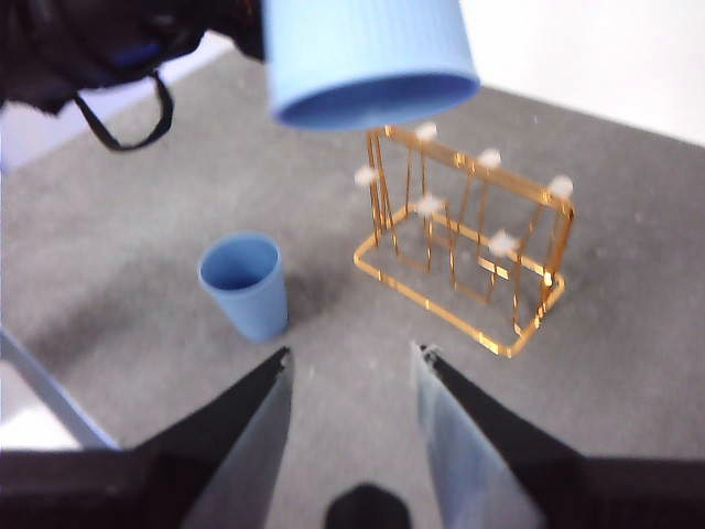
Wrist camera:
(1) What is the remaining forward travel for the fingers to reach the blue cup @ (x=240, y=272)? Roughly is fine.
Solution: 398 millimetres
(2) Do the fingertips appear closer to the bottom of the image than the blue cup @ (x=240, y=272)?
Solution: yes
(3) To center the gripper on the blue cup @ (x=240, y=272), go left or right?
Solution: left
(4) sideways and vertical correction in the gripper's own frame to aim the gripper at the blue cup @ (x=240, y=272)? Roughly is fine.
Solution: 134 millimetres left, then 138 millimetres down
